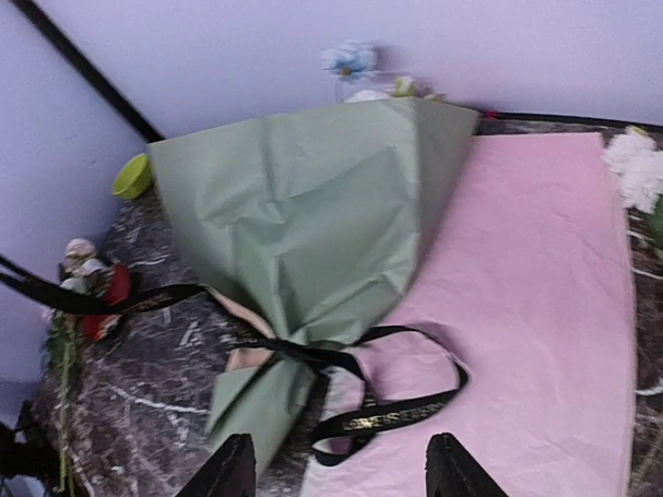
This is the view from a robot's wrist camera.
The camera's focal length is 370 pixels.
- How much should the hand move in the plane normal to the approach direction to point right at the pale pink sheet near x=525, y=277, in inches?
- The gripper should go 7.0 inches right and 2.7 inches down.
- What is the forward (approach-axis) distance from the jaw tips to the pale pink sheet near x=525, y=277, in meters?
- 0.232 meters.
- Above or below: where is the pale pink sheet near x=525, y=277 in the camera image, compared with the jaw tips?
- The pale pink sheet near x=525, y=277 appears above the jaw tips in the camera image.
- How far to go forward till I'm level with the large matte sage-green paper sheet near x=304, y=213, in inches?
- 11.1 inches.
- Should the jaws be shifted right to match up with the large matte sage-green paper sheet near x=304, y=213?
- Nope.
